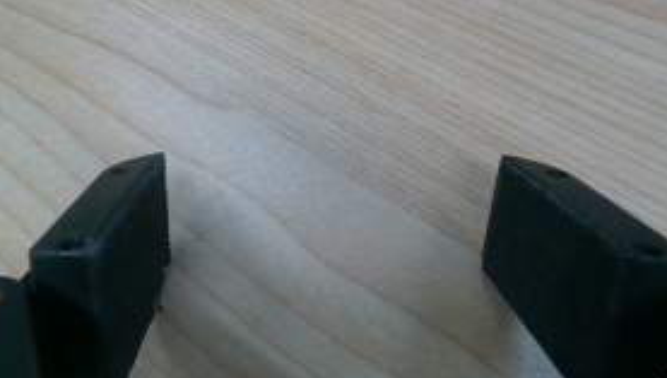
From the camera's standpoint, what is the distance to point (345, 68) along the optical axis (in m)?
0.13

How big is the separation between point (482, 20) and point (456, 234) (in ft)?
0.21

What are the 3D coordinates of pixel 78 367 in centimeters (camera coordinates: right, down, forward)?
(-3.2, 2.3, 6.4)

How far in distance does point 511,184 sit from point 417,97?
4.5 cm

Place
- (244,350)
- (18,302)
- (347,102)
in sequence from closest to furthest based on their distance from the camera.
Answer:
(18,302) → (244,350) → (347,102)

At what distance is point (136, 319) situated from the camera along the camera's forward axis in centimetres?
7.5

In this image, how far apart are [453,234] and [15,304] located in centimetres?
8.2

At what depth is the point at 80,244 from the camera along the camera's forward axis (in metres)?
0.06

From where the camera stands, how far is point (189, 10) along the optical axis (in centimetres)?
13.5

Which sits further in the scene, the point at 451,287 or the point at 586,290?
the point at 451,287

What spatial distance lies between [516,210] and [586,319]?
0.067 feet

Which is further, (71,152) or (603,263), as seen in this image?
(71,152)

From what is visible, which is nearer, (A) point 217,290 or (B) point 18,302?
(B) point 18,302

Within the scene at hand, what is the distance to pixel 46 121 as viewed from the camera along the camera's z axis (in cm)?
11.5

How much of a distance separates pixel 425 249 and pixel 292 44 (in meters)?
0.06

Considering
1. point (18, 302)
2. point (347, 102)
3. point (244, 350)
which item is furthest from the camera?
point (347, 102)

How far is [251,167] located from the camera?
11.5 centimetres

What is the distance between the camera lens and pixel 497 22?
0.463 ft

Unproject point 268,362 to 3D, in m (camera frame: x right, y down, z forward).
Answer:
(-0.012, 0.032, 0.097)

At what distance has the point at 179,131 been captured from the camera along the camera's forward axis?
0.12 meters

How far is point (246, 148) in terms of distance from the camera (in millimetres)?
117

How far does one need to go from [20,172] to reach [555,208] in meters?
0.10

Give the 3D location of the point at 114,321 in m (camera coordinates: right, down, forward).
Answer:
(-0.029, 0.017, 0.066)
